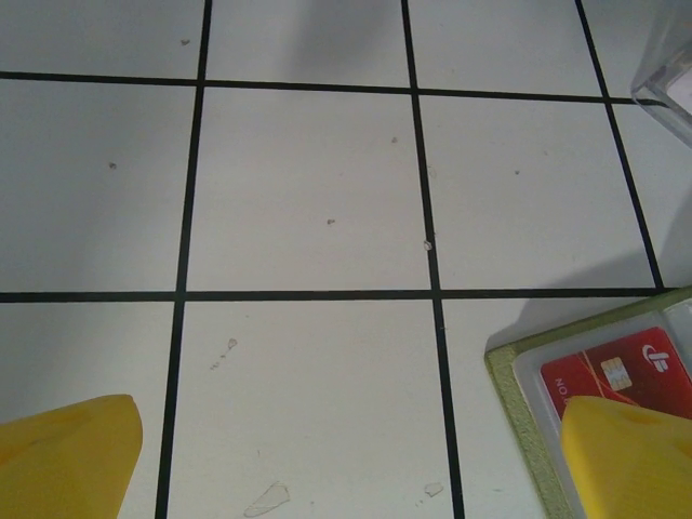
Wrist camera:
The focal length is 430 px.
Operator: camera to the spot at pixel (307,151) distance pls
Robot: 188 mm
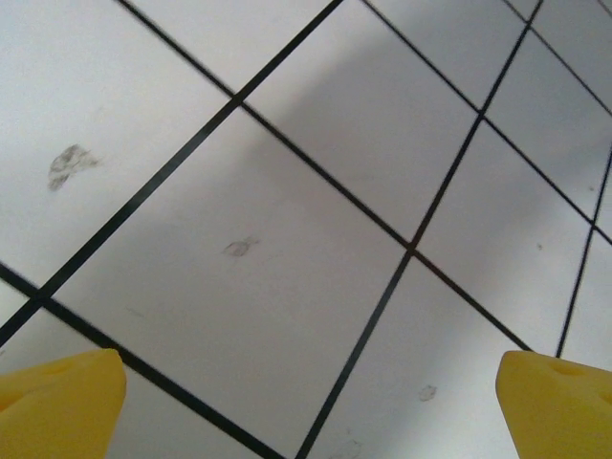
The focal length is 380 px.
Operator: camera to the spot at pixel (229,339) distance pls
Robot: 132 mm
